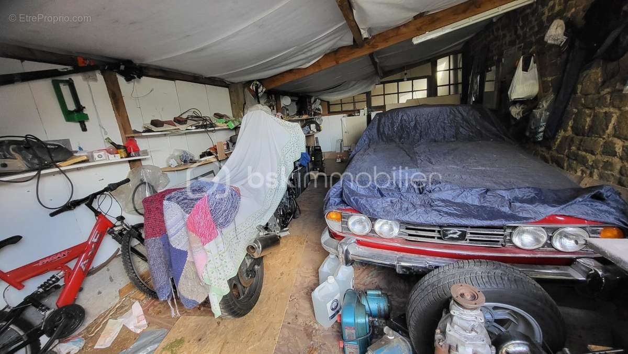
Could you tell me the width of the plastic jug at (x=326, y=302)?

The plastic jug at (x=326, y=302): about 0.16 meters.

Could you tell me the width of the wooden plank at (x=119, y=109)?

The wooden plank at (x=119, y=109): about 0.09 meters.

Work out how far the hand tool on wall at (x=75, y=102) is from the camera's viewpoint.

About 1.65 meters.

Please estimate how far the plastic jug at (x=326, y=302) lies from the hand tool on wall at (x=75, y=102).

Estimated: 1.97 meters.

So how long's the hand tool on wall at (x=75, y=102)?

It's 0.36 meters long.

